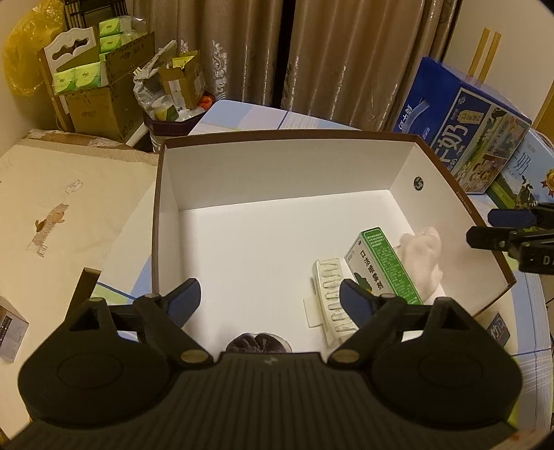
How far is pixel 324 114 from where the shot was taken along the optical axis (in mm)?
1422

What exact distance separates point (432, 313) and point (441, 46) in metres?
1.42

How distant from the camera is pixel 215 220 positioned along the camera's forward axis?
0.34 metres

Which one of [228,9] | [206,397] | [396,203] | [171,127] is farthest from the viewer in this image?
[228,9]

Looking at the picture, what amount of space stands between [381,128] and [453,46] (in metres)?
0.68

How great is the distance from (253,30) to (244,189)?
3.971ft

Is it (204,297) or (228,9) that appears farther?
(228,9)

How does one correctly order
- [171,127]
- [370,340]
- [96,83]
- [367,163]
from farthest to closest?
[171,127], [96,83], [367,163], [370,340]

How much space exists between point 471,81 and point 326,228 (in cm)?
33.6

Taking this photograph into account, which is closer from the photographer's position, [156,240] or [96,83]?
[156,240]

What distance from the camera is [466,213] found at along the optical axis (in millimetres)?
256

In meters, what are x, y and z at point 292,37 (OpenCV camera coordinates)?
(0.110, -0.950, 1.103)

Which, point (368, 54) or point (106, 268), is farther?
point (368, 54)

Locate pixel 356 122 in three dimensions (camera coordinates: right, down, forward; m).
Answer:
(0.513, -0.585, 1.412)

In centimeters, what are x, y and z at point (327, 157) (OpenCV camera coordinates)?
(7.2, -8.0, 31.9)

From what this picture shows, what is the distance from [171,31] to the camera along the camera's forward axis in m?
1.16

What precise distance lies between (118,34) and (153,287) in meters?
1.26

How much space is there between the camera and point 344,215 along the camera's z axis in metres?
0.36

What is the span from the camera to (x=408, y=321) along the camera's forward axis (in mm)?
85

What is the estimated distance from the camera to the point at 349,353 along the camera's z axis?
0.199 feet

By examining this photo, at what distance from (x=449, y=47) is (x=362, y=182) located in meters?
1.15

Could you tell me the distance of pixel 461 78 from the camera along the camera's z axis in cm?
24.2

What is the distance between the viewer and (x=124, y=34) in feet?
2.64
